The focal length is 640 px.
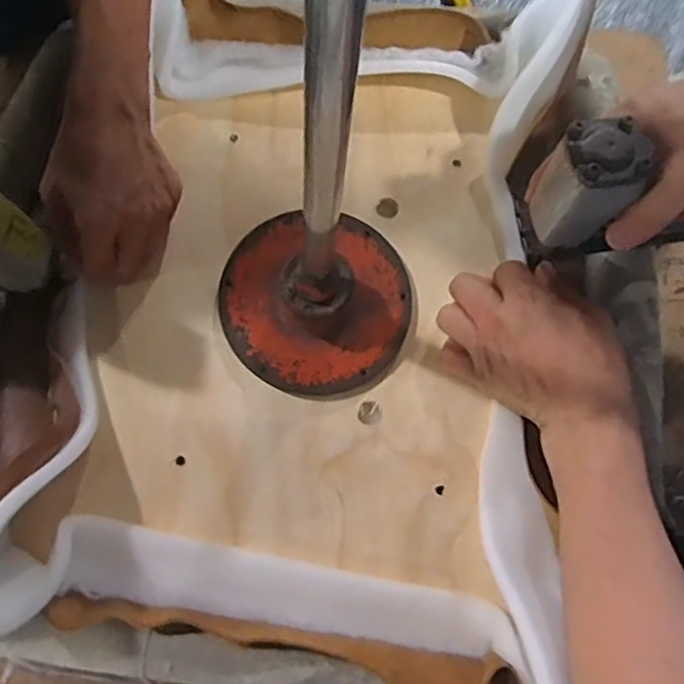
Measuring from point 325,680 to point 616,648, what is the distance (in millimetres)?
182

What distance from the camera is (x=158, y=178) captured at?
1.478 feet

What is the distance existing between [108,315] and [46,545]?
168mm

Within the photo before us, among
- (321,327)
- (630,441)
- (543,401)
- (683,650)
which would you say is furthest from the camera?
(321,327)

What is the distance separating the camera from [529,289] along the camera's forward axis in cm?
44.8

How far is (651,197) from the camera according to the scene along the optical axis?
39.6 cm

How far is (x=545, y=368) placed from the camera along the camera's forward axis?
0.434m

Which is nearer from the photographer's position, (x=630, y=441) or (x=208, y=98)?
(x=630, y=441)

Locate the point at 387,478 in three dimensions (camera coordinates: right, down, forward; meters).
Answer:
(0.032, 0.099, 0.478)

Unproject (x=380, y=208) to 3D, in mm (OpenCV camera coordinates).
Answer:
(31, -111, 521)

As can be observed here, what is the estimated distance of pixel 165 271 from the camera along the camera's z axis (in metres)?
0.494

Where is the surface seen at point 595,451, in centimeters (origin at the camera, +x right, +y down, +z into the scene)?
(15.7, 6.7, 40.8)

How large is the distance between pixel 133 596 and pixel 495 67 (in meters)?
0.510

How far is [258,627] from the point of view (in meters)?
0.434

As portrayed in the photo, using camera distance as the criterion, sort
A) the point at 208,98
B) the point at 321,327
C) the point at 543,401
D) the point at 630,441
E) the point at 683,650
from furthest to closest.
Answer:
the point at 208,98 → the point at 321,327 → the point at 543,401 → the point at 630,441 → the point at 683,650

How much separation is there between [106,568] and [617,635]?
32.1 cm

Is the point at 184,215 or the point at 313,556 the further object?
the point at 184,215

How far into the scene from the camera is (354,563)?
0.459 metres

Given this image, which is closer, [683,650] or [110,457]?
[683,650]

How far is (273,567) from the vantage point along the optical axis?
462 millimetres

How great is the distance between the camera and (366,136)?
54.0 centimetres

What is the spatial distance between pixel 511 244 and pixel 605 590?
0.868ft

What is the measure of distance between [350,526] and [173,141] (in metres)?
0.335
